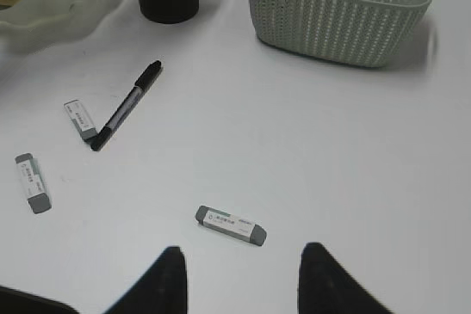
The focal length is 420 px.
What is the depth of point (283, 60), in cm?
49.0
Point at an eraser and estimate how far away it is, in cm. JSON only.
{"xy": [232, 224], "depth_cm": 35.8}
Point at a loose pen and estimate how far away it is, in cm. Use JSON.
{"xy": [128, 105], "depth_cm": 43.4}
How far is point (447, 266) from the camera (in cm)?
35.3
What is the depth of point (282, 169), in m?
0.402
